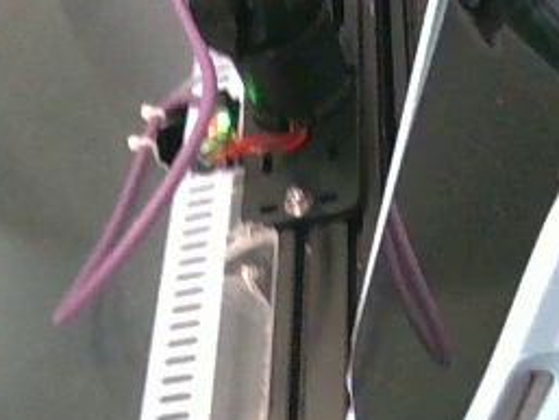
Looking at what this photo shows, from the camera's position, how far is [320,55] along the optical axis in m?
0.487

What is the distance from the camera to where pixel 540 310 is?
9.1cm

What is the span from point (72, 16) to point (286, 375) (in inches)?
15.96

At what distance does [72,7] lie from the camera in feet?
2.347

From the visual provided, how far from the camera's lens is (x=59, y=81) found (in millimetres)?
653

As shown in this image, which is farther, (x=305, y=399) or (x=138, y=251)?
(x=138, y=251)

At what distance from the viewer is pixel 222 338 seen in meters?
0.448

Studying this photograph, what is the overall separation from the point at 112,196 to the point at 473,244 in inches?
17.87

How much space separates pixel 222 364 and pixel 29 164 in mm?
245

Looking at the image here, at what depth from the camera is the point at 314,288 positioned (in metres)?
0.450

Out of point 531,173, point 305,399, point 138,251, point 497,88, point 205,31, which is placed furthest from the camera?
point 138,251

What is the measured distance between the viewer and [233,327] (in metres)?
0.450

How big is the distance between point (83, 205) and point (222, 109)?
0.108 metres

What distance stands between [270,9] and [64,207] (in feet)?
0.683

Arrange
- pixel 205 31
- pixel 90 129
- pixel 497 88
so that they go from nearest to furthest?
pixel 497 88
pixel 205 31
pixel 90 129

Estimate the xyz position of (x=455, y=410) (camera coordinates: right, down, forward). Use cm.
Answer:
(2.3, 2.6, 11.0)

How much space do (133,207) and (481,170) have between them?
434 mm

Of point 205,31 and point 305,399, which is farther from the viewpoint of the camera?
point 205,31

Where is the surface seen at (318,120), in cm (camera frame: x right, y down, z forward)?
(2.4, -5.1, 51.2)

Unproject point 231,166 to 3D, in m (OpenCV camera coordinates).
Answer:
(-0.029, -0.025, 0.530)

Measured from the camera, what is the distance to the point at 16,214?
0.572 meters

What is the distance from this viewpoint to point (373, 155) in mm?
493

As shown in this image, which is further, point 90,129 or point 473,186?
point 90,129
